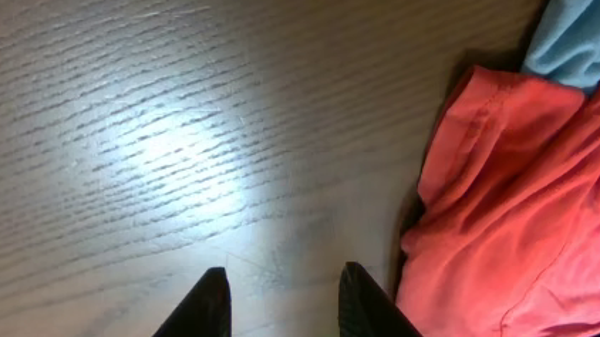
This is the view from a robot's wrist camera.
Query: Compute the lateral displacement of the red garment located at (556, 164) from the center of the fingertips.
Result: Right 126 millimetres.
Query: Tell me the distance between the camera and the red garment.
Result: About 211 millimetres.
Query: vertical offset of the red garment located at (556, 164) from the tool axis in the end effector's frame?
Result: Down 29 millimetres.
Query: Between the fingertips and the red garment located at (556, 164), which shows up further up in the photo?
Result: The red garment located at (556, 164).
